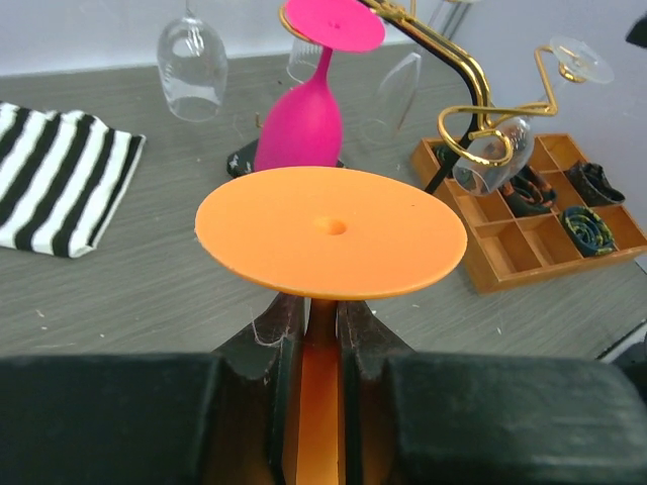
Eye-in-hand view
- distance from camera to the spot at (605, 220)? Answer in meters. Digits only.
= 0.693
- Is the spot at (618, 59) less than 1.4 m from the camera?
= Yes.
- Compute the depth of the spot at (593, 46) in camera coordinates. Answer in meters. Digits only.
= 0.698
